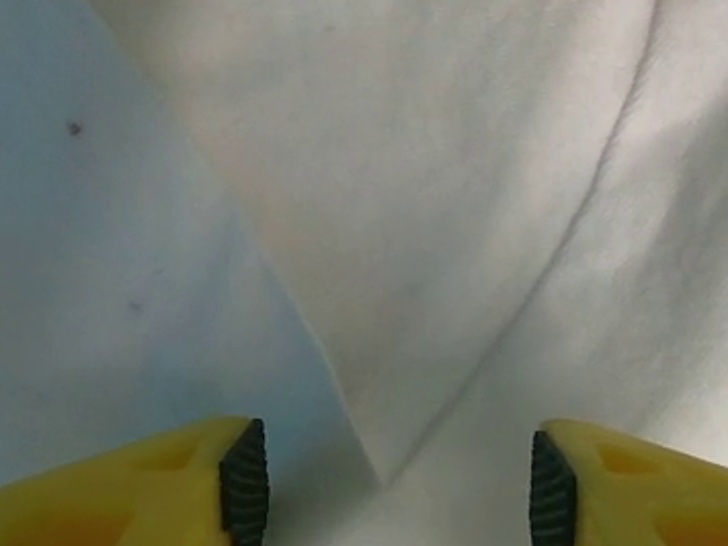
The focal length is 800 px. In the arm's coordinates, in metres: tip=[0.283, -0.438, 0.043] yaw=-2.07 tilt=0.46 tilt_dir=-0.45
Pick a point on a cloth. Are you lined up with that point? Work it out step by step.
Cloth: at (396, 518)
Going straight down, the gripper lands at: (399, 393)
Offset right in the picture ≈ -0.001 m
Offset up in the picture ≈ -0.020 m
Picture right, in the arm's axes = (cos(yaw), sin(yaw)) = (cos(-2.07), sin(-2.07)) = (-0.479, -0.878)
Picture up, in the arm's axes = (-sin(yaw), cos(yaw)) = (0.878, -0.479)
Move = offset right * picture right + offset up * picture up = -0.001 * (-0.479, -0.878) + (-0.020) * (0.878, -0.479) = (-0.017, 0.010) m
New position = tip + move = (0.283, -0.438) + (-0.017, 0.010) = (0.266, -0.428) m
Distance to move = sqrt((-0.017)^2 + 0.010^2) = 0.01972 m
Lined up (within 0.02 m)? 0.01972 < 0.02, so yes
